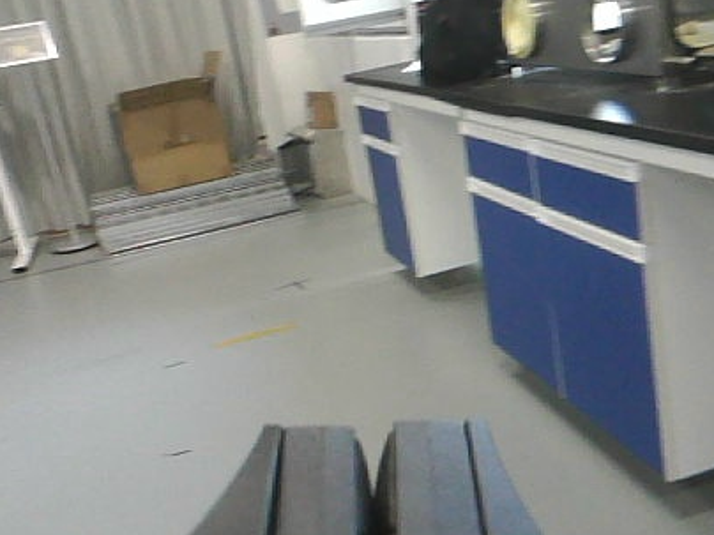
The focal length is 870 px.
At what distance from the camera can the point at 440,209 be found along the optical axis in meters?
2.87

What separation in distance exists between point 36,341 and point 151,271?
2.533ft

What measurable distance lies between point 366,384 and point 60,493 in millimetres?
815

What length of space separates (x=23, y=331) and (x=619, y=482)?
7.987ft

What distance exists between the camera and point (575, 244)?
1702 mm

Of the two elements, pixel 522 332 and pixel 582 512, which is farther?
pixel 522 332

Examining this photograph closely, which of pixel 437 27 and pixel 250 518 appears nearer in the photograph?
pixel 250 518

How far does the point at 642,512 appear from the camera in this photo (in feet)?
5.43

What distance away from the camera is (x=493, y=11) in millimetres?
2171

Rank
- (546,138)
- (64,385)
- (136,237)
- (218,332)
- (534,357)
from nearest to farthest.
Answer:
(546,138) < (534,357) < (64,385) < (218,332) < (136,237)

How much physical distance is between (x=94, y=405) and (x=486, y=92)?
1450mm

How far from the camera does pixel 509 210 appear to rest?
6.482ft

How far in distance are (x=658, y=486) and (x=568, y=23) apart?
96.6 cm

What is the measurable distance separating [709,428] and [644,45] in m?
0.71

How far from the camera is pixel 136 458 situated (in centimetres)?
221.4

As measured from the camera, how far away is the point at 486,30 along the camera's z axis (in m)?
2.19

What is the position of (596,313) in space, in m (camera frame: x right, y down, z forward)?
(0.466, 0.089, 1.693)

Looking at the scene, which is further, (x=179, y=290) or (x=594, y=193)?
(x=179, y=290)

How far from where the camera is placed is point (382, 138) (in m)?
2.92

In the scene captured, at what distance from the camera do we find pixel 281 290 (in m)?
3.35

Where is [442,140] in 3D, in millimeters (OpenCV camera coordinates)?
(276, -409, 2796)

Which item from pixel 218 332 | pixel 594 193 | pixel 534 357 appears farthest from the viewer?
pixel 218 332

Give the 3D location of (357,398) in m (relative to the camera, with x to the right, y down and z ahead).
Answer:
(0.004, 0.349, 2.334)
